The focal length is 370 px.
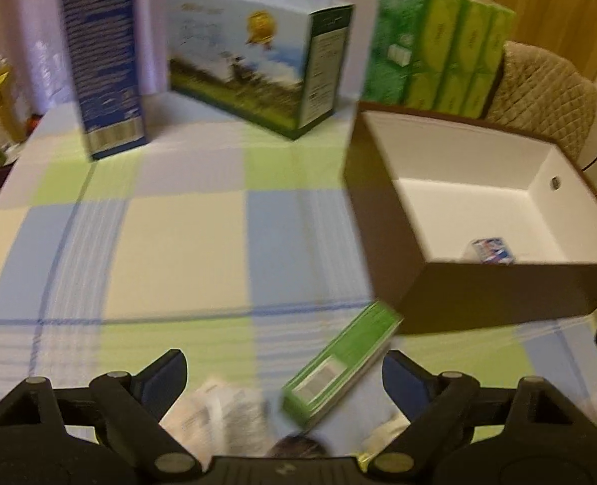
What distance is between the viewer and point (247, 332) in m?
0.33

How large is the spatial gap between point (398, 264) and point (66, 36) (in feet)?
1.38

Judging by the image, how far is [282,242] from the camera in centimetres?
40.8

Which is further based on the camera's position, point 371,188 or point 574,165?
point 574,165

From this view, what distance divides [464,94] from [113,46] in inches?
21.16

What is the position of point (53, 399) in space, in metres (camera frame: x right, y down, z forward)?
(-0.059, 0.037, 0.071)

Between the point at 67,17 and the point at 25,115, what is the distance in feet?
2.44

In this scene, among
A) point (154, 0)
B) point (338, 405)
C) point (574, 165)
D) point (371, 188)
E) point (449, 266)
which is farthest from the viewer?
point (154, 0)

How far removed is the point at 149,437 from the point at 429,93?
579 millimetres

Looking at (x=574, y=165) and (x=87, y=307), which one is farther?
(x=574, y=165)

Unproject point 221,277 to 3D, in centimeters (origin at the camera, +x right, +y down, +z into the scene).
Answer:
(-7.6, 3.4, 36.8)

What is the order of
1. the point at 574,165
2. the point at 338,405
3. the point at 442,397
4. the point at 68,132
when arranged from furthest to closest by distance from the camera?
1. the point at 68,132
2. the point at 574,165
3. the point at 338,405
4. the point at 442,397

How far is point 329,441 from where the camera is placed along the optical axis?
274 mm

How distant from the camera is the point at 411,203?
48.1 centimetres

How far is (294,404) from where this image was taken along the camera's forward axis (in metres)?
0.25

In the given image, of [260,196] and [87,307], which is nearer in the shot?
[87,307]

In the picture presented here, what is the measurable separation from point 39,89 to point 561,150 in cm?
164.2

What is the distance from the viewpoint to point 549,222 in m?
0.50

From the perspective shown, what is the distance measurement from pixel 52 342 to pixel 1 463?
30.7 centimetres

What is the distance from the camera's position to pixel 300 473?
0.185 ft

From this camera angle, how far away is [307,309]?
358 millimetres

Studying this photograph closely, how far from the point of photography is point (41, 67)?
3.531 ft

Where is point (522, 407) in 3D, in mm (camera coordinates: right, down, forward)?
(54, 38, 71)
